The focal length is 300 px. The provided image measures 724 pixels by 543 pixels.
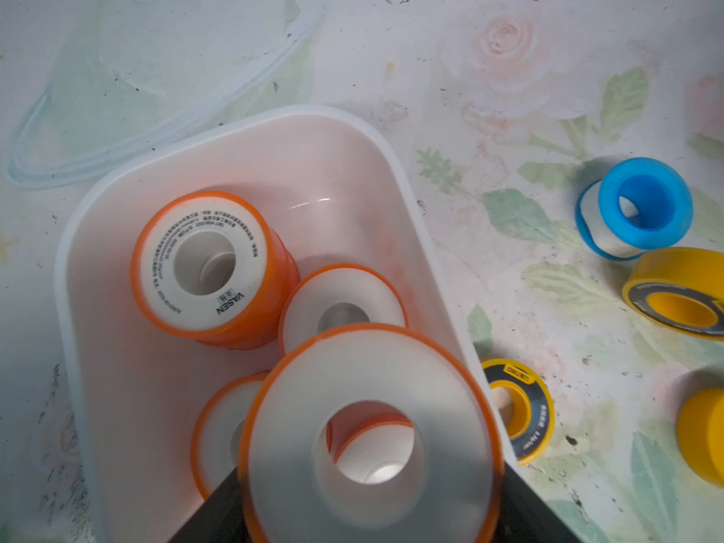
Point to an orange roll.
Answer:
(368,377)

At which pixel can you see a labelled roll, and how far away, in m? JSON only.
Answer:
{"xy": [203, 264], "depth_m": 0.164}

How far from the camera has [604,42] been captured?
22.9cm

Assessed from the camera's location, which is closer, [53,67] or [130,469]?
[130,469]

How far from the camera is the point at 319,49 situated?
0.778 feet

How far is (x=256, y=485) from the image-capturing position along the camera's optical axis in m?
0.076

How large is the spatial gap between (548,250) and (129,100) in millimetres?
314

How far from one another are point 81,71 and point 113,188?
16.7cm

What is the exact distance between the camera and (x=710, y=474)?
0.158 meters

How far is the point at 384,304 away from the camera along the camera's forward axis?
0.160 meters

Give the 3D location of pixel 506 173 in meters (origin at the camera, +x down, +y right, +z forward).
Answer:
(-0.062, 0.100, 0.211)

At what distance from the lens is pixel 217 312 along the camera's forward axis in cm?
14.5

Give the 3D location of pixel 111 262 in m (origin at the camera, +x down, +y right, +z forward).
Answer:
(-0.004, -0.127, 0.158)

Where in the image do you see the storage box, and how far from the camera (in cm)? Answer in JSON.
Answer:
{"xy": [245, 125], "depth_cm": 15.2}

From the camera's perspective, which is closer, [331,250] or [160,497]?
[160,497]

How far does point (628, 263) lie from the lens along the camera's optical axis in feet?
0.638

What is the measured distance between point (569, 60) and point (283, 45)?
211mm

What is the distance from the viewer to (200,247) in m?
0.160

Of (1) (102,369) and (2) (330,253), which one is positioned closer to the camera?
(1) (102,369)

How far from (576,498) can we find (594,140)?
217 mm
